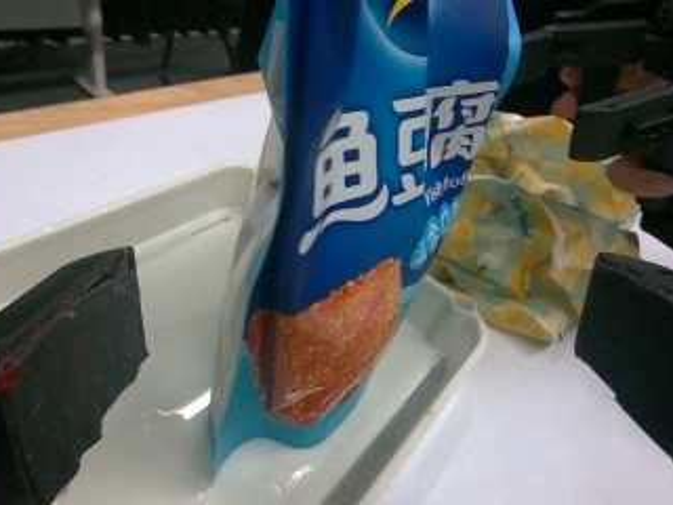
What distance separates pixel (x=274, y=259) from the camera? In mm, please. 129
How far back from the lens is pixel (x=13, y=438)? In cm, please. 5.2
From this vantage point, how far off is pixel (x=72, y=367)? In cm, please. 6.3
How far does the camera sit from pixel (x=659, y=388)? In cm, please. 7.7
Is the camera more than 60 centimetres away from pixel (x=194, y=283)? No.
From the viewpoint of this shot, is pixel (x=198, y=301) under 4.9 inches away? No.
